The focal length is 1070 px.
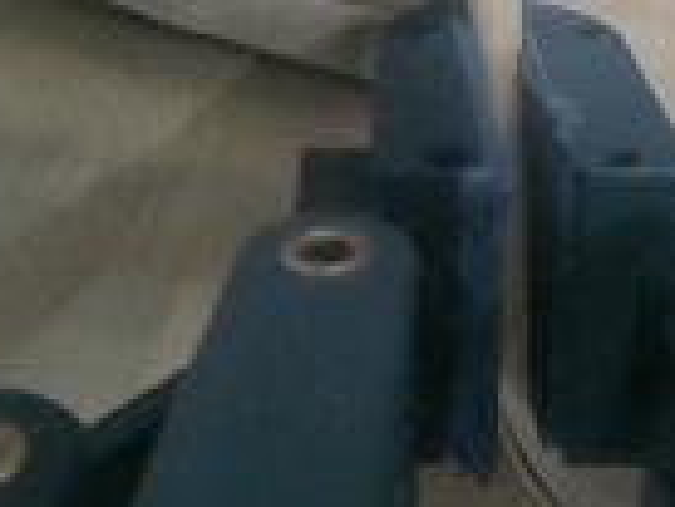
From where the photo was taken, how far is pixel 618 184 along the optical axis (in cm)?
8.6

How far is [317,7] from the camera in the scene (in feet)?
0.491

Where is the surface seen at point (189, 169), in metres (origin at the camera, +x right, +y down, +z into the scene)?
(-0.022, -0.013, 0.166)

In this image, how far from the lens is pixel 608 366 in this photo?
90 millimetres

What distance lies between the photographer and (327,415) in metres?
0.065

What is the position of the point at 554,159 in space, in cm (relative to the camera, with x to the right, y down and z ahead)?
(1.9, -0.8, 9.3)

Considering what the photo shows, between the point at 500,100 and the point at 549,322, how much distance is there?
1.06 inches

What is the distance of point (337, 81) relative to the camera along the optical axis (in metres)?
0.167

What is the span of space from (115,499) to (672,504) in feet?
0.141

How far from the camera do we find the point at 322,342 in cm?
7.2

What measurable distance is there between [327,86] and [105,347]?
0.172ft

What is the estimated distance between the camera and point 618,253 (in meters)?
0.087

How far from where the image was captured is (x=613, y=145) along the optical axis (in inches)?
3.54

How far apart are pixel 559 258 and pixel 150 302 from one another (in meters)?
0.089

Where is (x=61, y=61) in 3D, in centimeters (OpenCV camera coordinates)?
(-4.1, -2.9, 16.2)

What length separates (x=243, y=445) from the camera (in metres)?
0.063

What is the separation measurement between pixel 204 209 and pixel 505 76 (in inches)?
2.70
